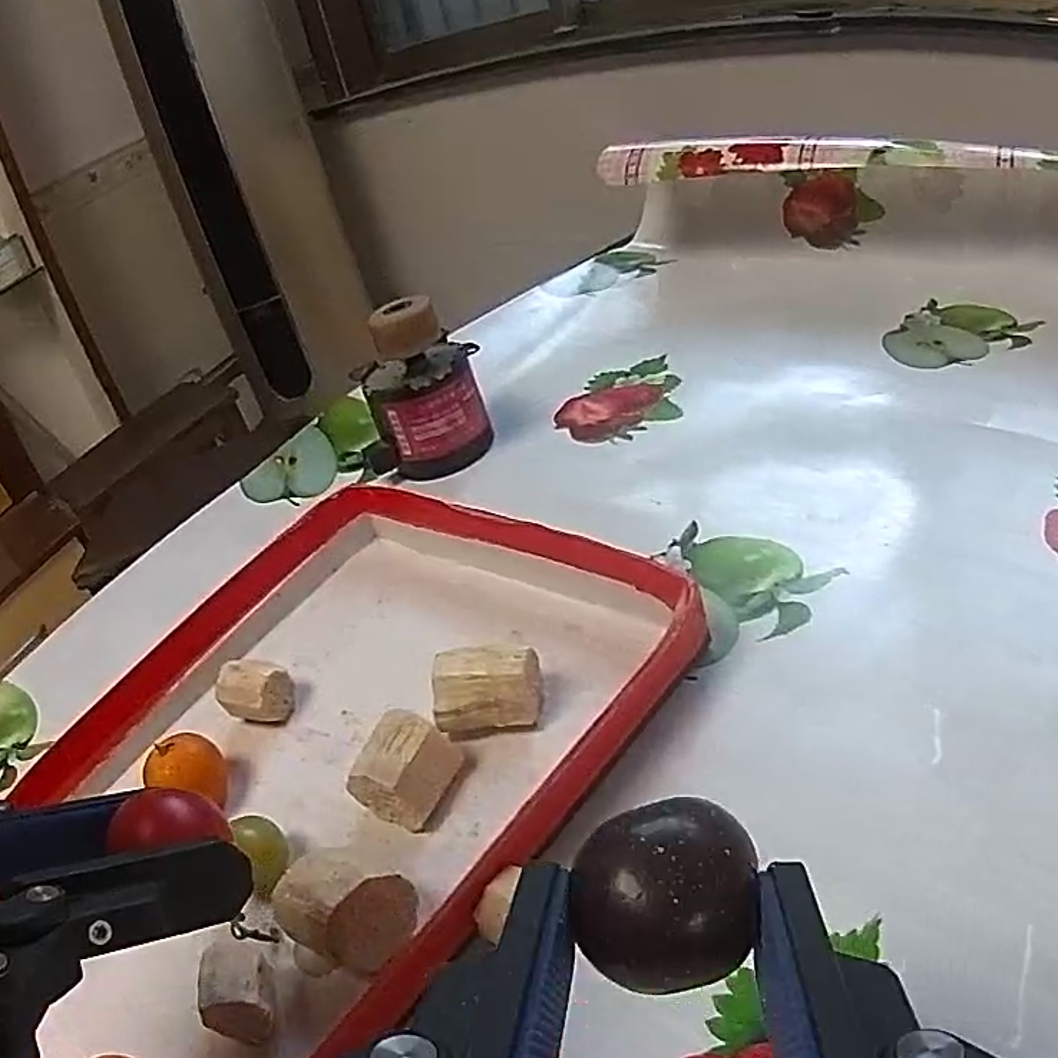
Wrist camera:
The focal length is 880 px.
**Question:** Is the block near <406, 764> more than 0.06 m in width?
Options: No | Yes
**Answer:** No

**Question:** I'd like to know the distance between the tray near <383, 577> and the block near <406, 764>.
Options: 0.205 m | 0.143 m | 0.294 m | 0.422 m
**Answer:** 0.143 m

